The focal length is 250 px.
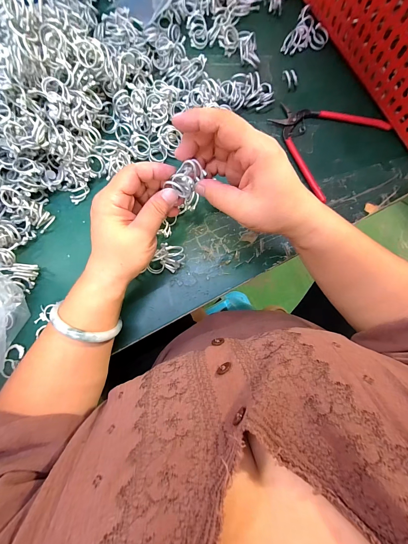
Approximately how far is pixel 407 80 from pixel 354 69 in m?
0.083

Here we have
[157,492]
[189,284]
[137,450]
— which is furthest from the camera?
[189,284]

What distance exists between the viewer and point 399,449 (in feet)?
0.443

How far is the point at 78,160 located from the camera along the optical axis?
30.9cm

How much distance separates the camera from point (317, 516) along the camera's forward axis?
0.130 m

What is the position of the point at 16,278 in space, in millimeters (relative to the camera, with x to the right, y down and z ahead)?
(-225, 8, 301)

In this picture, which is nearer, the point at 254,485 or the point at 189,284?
the point at 254,485

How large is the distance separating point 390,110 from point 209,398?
41.6 centimetres

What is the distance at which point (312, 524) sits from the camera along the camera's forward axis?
0.128m

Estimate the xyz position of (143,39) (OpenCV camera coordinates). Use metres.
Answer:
(-0.081, -0.311, 0.337)

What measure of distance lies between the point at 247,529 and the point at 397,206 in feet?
4.208

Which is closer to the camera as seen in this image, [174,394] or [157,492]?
[157,492]

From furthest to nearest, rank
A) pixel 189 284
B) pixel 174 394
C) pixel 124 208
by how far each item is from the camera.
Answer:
pixel 189 284
pixel 124 208
pixel 174 394

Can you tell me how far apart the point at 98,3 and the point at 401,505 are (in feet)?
2.034

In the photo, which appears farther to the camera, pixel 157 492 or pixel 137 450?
pixel 137 450

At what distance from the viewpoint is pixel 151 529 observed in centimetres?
12.9

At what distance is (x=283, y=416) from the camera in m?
0.160

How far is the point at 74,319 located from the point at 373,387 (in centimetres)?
24.2

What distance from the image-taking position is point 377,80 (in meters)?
0.328

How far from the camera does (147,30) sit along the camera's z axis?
0.343 metres

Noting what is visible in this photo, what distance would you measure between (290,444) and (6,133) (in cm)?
38.8

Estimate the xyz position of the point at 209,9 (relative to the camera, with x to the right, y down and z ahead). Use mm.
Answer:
(8, -370, 355)

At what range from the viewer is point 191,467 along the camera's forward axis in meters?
0.149
